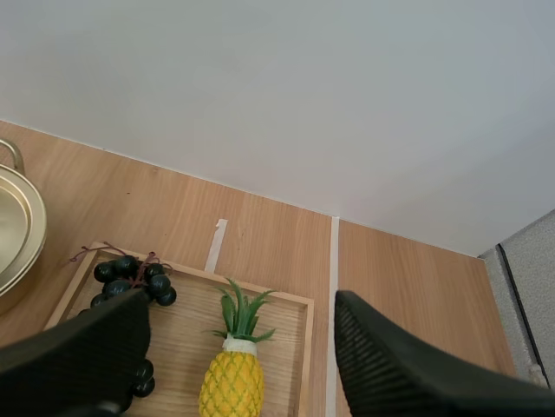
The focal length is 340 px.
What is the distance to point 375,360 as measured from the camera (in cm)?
7.9

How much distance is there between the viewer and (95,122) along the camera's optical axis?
43.5cm

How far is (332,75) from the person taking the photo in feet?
1.133

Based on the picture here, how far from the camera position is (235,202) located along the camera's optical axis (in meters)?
0.484

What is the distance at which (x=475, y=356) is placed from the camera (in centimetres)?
45.1

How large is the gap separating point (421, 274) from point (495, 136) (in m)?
0.223

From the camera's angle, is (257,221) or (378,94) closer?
(378,94)

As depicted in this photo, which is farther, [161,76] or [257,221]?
[257,221]

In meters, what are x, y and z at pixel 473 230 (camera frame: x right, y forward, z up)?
(0.296, 0.509, -0.029)

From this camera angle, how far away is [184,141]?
441 millimetres

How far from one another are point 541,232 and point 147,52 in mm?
559

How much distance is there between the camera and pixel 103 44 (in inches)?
13.76

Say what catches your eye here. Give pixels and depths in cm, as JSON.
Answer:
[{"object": "pineapple", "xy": [233, 381], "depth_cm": 29.2}]

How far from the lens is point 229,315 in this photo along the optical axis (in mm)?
333

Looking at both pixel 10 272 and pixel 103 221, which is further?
pixel 103 221

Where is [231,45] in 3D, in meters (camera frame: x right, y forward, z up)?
(-0.048, 0.334, 0.166)

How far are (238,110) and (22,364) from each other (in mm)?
364

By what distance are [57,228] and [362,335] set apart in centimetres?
41.3
